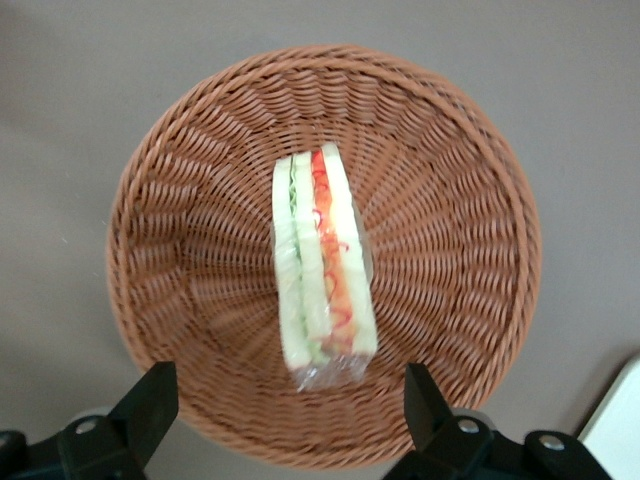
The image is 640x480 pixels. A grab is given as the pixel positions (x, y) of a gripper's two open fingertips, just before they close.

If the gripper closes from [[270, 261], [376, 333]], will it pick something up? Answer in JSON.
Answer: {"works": false, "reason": "slips"}

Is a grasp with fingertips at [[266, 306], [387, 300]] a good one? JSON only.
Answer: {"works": true}

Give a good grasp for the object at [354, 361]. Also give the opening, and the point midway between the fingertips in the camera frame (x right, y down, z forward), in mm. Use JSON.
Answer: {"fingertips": [[262, 313], [387, 281]], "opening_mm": 72, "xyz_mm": [1, 29, 215]}

